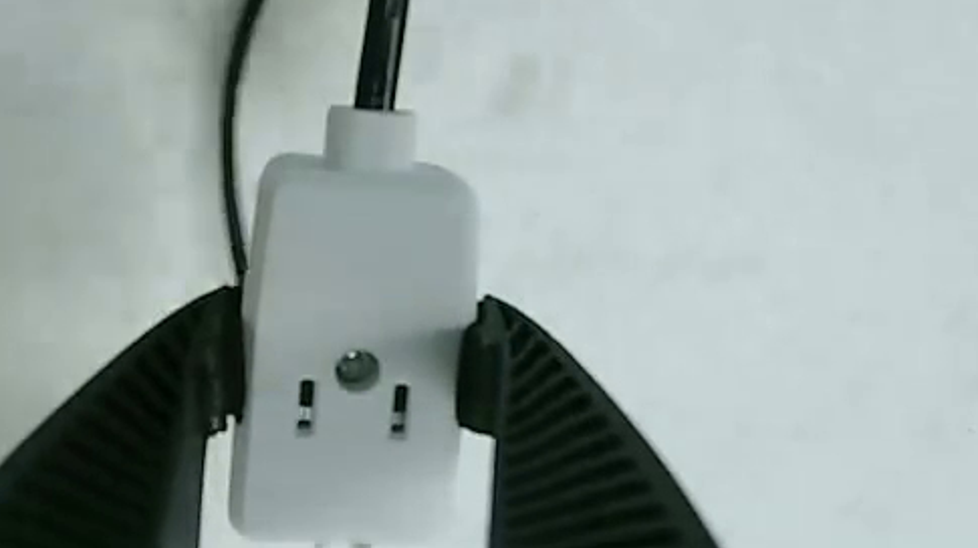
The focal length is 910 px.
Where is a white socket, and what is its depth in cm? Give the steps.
Pixel: (351, 252)
Opposite edges: (343, 540), (372, 112)
Size in the image = √((372 − 343)² + (540 − 112)²) = 429 px
True size ≈ 6.0 cm
Depth = focal length × true size ÷ size in the image = 910 × 6.0 ÷ 429 = 12.7 cm
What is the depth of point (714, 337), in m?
0.210
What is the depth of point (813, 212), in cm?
20.4
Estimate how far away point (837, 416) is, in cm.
21.9
